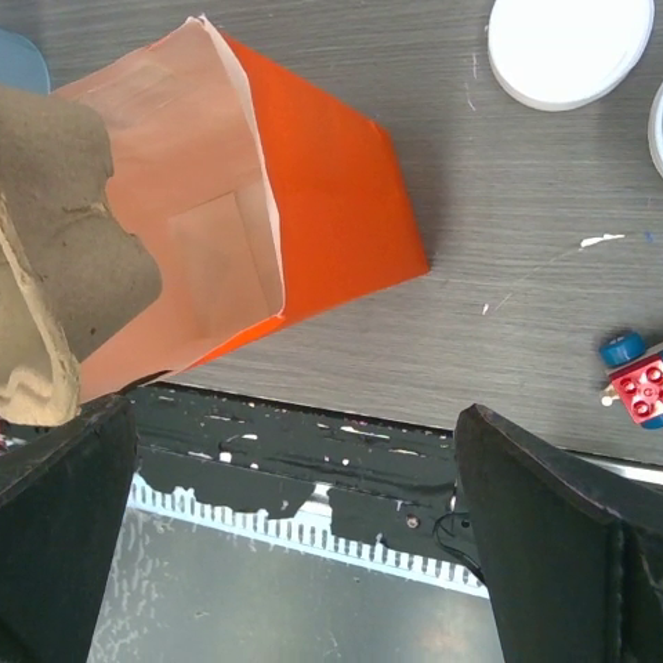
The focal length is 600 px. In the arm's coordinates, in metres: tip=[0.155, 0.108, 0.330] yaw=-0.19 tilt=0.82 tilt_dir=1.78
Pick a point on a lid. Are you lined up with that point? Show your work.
Lid: at (568, 44)
Where the gripper would land if lowered straight down: (465, 310)
Offset right in the image: about 0.062 m
Offset up in the image: about 0.171 m
Image right, in the arm's axes = (cos(yaw), sin(yaw)) = (cos(-0.19), sin(-0.19)) = (0.982, -0.189)
Image up, in the arm's axes = (-sin(yaw), cos(yaw)) = (0.189, 0.982)
Move = offset right * image right + offset up * image up = 0.062 * (0.982, -0.189) + 0.171 * (0.189, 0.982) = (0.093, 0.156) m
Target = tip + move = (0.155, 0.108) + (0.093, 0.156) = (0.248, 0.264) m
Distance to move = sqrt(0.093^2 + 0.156^2) = 0.182 m
Lined up (within 0.02 m)? 0.182 >= 0.02, so no
